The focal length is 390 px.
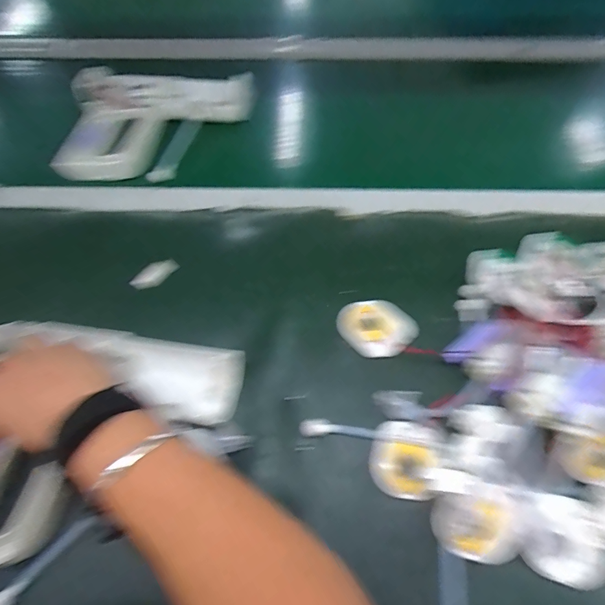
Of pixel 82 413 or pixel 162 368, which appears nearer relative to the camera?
pixel 82 413

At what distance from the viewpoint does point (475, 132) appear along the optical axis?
3.099ft

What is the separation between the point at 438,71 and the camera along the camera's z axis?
2.683ft

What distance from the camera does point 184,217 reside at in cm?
43.6

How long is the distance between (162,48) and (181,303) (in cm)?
48.9

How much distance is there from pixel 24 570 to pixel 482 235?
19.97 inches

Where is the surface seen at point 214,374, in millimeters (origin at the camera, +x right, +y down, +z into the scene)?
(-78, 63, 342)

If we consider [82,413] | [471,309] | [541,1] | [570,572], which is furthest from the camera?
[541,1]

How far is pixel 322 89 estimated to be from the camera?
702mm

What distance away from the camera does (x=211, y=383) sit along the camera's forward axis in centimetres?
34.2

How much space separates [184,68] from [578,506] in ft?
2.286

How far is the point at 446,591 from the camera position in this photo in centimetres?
27.3

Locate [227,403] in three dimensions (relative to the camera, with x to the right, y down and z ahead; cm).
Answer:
(-6.7, 9.1, 34.8)

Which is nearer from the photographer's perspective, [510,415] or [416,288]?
[510,415]

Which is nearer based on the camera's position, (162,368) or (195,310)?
(162,368)

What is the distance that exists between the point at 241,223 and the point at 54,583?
0.348 meters

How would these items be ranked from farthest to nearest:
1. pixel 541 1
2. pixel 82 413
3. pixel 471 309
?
pixel 541 1 → pixel 471 309 → pixel 82 413

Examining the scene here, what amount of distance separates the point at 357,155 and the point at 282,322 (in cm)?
61.6

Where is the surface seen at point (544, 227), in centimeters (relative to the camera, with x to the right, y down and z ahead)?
(26.7, -8.2, 42.9)

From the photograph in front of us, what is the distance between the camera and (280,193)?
0.487 m

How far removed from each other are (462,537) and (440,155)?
885 mm

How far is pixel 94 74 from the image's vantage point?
1.720 feet

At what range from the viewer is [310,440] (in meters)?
0.336
